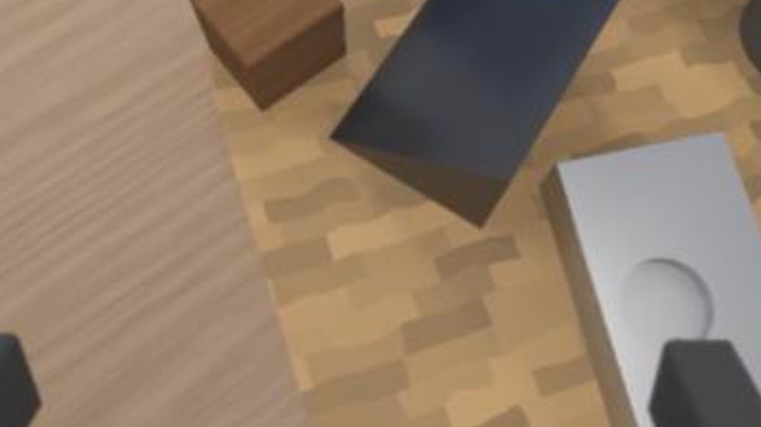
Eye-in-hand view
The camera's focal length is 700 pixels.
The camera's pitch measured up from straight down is 16°.
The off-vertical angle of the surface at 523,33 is 50°.
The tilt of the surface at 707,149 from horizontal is 0°.
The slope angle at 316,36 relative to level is 89°.
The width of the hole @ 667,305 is 39 mm.
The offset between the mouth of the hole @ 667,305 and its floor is 8 mm.
